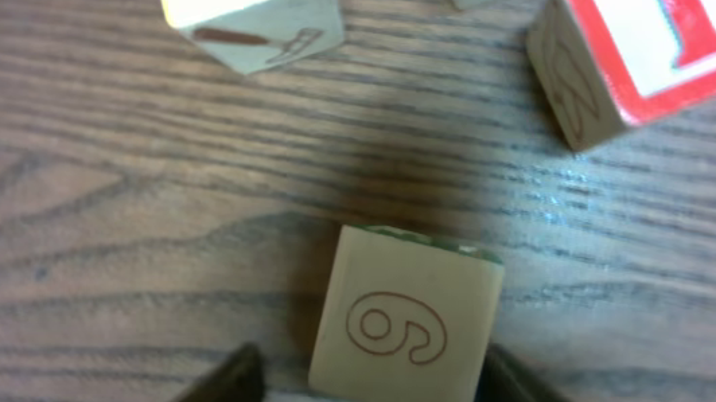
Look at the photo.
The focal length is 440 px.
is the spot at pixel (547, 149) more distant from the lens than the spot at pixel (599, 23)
Yes.
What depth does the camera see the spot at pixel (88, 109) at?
12.5 cm.
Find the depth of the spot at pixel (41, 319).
12.5 cm.
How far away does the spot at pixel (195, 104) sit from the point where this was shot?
11.8 cm.
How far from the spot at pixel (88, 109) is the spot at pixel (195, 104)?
3.3 cm.
